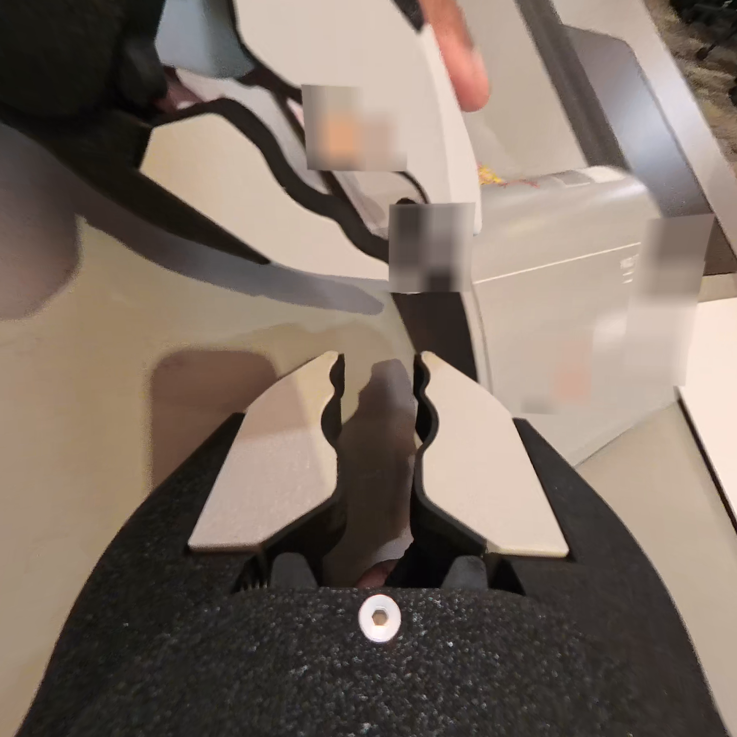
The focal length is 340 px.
Estimate the distance between the camera and the spot at <695, 139>. Measure in metres. Answer: 0.316 m.
What's the camera depth reading for the spot at <171, 81> (metres)? Answer: 0.107 m.
The spot at <184, 74> farther than the spot at <564, 511> by (metres)? Answer: 0.112 m.
Determine whether the spot at <730, 18> is positioned at a distance of less than 6 m from the camera. Reply YES or NO. Answer: YES.
